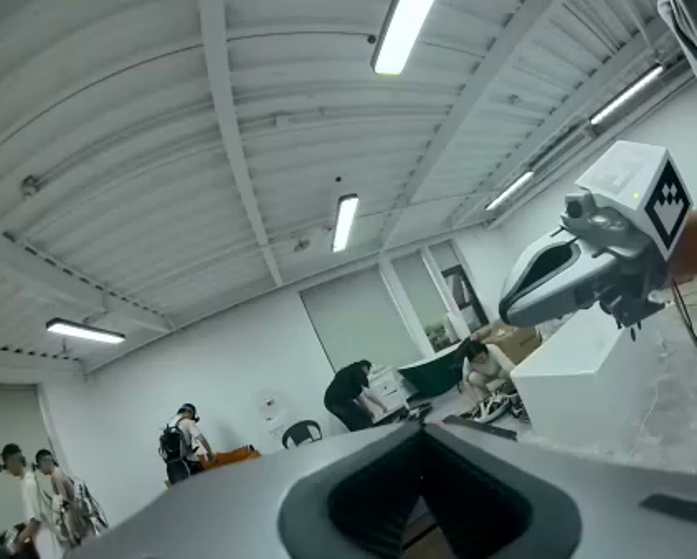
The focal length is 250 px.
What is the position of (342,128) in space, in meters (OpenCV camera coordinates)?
(-0.094, -1.216, 1.916)

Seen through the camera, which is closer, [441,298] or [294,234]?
[294,234]

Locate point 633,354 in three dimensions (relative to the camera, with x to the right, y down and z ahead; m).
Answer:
(1.845, 0.471, 0.908)

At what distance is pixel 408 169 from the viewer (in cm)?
277.5

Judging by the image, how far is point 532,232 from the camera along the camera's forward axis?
4.484m

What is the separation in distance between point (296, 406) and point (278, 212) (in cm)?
278.1

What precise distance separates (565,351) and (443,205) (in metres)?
3.299

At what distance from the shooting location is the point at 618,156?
0.138 metres

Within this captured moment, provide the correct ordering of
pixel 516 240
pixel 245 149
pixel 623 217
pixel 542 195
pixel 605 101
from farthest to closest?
pixel 516 240, pixel 542 195, pixel 605 101, pixel 245 149, pixel 623 217

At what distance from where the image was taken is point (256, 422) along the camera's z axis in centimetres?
349.4

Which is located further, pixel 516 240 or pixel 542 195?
pixel 516 240

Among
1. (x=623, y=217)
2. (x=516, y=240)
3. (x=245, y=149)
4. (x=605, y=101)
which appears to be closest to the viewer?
(x=623, y=217)

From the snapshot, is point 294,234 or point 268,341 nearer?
point 294,234

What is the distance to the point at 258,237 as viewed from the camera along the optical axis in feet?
8.575

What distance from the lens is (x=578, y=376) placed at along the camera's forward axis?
36.27 inches

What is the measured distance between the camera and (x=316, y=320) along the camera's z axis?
4191 millimetres

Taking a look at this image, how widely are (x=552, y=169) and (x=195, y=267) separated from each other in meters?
5.604

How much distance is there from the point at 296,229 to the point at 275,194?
765mm

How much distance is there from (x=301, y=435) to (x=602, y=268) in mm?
3788

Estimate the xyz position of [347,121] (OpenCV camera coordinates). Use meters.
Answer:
(-0.058, -1.241, 1.855)

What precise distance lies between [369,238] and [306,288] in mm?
1361

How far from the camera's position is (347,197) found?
7.726 feet

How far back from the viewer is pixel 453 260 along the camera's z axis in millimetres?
5093
